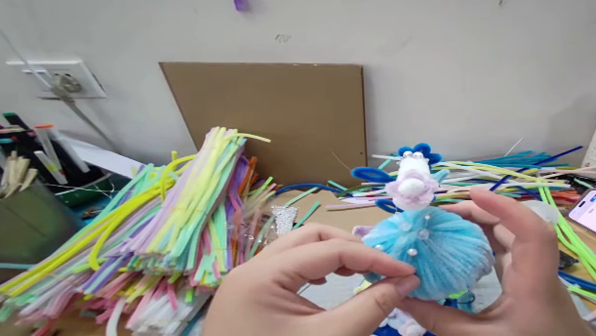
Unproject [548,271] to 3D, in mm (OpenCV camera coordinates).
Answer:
(113, 63, 113)

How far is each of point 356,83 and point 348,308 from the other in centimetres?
45.1

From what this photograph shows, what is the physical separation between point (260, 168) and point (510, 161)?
47.1 cm

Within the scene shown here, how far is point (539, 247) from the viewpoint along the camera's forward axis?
112 millimetres

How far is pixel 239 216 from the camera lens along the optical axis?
486 millimetres

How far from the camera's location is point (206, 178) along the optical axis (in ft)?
1.600

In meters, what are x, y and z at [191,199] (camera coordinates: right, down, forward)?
(-0.129, 0.056, 0.456)

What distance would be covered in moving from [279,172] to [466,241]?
0.492 metres

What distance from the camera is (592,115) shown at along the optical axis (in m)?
0.443

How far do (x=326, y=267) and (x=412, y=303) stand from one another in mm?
63

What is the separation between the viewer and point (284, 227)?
1.659ft

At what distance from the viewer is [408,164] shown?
0.191m

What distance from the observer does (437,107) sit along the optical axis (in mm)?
500

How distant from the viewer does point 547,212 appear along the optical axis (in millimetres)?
364

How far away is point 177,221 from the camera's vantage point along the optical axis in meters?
0.423

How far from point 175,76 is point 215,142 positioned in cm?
14.7

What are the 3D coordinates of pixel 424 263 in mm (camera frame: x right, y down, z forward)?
(64, 66, 146)
